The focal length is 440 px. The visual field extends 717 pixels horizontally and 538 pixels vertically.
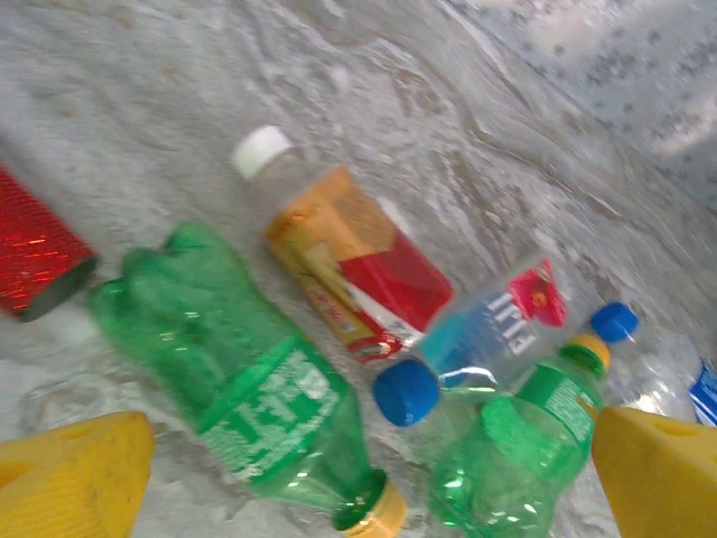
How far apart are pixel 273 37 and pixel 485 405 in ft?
0.91

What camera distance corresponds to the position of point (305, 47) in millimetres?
311

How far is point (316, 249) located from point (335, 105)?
143 mm

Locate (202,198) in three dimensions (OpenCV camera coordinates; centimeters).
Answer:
(-8.8, -3.9, 23.9)

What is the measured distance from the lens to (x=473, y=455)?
0.22 meters

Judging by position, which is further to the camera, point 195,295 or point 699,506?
point 195,295

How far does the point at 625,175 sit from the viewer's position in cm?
48.3

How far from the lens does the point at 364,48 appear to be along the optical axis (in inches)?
13.40

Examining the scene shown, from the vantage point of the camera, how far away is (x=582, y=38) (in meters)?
0.45

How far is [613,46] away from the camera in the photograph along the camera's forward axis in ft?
1.48

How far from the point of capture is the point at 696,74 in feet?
1.49

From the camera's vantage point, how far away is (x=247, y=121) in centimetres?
26.8

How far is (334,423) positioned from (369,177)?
177mm

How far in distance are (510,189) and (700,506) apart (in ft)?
1.09

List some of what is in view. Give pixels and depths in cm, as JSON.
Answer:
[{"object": "blue cap", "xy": [406, 392], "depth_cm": 21.4}, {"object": "green bottle", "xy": [247, 392], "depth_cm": 16.4}, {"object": "orange-labelled bottle", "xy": [346, 263], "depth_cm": 20.8}]

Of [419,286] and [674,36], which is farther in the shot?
[674,36]

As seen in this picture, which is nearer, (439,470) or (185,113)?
(439,470)

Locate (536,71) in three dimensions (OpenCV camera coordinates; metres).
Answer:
(0.195, -0.225, 0.494)
